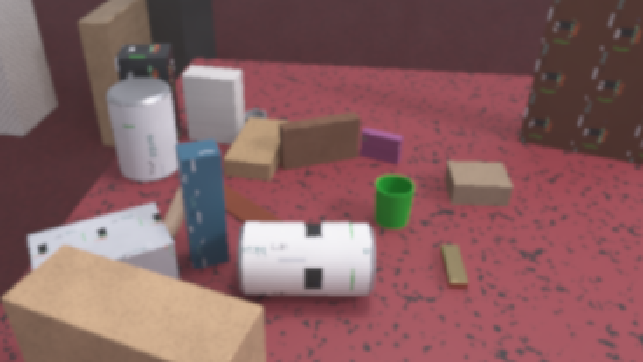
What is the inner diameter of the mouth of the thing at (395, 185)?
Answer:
approx. 3.8 centimetres
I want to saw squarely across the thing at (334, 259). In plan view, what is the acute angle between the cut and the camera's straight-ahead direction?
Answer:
approx. 2°
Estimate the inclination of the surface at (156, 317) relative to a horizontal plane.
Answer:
approx. 0°
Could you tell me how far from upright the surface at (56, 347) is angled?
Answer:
approx. 0°
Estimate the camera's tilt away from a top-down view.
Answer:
approx. 56°
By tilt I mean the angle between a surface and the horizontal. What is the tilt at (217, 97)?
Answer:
approx. 90°
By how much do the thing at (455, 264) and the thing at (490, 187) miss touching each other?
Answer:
approx. 8.4 centimetres
